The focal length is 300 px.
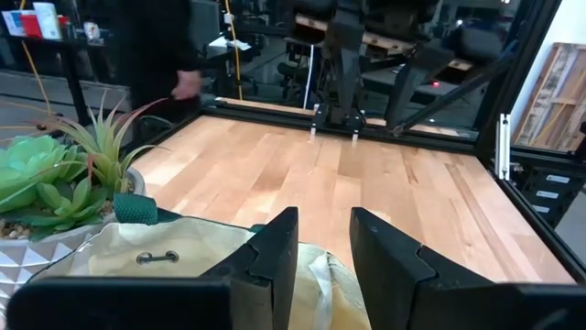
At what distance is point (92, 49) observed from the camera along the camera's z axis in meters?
1.942

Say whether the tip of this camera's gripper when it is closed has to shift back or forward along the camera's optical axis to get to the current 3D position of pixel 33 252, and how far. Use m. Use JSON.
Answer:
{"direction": "forward", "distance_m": 0.100}

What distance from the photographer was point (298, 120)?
0.806 meters

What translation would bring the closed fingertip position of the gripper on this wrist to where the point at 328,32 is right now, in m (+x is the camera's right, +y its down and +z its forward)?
(0.020, -0.144, 0.163)

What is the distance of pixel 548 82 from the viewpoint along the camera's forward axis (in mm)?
2795

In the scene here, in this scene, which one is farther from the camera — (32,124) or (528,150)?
(32,124)

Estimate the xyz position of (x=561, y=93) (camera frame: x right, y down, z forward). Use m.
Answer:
(2.535, -0.707, 2.794)

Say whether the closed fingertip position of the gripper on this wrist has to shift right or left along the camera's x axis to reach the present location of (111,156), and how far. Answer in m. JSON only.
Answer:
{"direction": "left", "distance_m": 0.170}

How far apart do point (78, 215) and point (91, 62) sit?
3949mm

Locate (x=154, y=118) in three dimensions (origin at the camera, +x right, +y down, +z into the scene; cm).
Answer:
(-32.2, -11.3, 67.2)

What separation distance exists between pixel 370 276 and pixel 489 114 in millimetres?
771

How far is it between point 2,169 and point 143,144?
1.345ft

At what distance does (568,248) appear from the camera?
44.6 cm

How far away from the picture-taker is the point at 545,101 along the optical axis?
2.868 metres

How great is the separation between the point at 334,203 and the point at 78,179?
0.361 m

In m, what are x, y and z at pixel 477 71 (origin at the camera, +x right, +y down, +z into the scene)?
(0.170, -0.091, 0.275)

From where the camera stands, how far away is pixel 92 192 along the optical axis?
25.0cm

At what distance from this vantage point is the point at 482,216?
50.9 cm

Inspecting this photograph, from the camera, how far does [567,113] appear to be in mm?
2836

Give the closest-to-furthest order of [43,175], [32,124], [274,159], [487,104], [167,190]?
[43,175], [167,190], [274,159], [487,104], [32,124]

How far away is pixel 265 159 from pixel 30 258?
17.32 inches

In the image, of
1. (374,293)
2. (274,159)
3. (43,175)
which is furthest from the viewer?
(274,159)

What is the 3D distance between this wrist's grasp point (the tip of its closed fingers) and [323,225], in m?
0.348

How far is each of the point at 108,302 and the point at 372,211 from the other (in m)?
0.484

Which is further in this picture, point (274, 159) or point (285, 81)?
point (285, 81)

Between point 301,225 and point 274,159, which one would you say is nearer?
point 301,225

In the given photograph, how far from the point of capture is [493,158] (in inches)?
27.99
